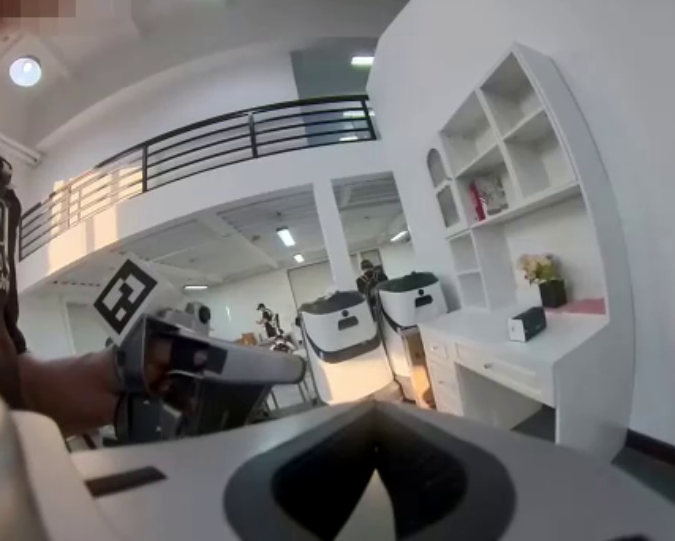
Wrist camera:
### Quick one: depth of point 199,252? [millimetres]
approx. 4227 millimetres

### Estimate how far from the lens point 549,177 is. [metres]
approx. 0.859 metres

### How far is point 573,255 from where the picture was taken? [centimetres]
approx. 81.3 centimetres

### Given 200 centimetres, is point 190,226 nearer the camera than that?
no

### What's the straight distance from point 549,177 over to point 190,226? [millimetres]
approx. 3802 millimetres

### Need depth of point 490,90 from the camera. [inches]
approx. 35.2 inches

